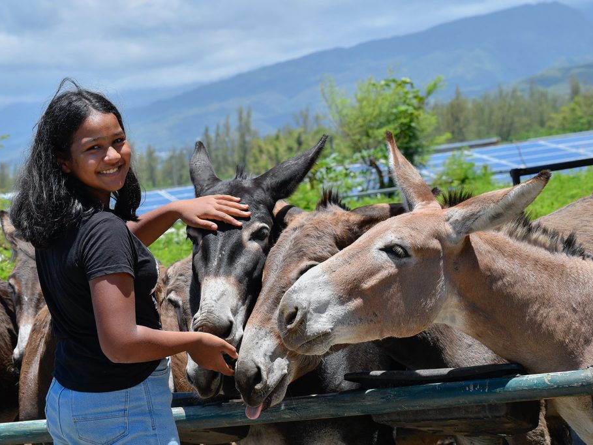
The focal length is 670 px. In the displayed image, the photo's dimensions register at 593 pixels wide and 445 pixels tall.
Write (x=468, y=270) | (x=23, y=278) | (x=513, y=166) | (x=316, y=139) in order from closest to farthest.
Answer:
(x=468, y=270) → (x=23, y=278) → (x=513, y=166) → (x=316, y=139)

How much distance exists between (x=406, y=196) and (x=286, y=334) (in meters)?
1.07

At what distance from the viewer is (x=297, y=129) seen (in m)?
56.8

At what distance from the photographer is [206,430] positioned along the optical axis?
3396mm

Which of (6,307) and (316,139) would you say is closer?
(6,307)

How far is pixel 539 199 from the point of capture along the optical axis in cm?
1097

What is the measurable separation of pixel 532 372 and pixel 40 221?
90.6 inches

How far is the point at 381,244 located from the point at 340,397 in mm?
735

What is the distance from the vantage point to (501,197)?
9.67ft

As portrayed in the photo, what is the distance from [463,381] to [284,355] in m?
0.83

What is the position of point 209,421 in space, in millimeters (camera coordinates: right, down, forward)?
(-413, 948, 3174)

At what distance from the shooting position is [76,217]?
258cm

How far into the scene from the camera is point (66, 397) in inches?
104

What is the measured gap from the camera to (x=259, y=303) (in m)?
3.37

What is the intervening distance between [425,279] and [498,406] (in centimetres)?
68

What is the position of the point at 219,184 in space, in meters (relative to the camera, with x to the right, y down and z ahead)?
(-0.48, -0.24, 4.19)

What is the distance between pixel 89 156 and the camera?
8.98ft

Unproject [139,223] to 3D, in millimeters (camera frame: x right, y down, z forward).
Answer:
(-832, 5, 3541)

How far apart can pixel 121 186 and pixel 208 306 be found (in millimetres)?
852

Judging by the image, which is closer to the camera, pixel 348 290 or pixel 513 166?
pixel 348 290

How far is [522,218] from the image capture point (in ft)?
11.3

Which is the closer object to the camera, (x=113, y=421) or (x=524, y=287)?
(x=113, y=421)

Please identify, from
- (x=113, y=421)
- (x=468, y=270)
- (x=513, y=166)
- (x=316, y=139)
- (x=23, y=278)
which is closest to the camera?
(x=113, y=421)
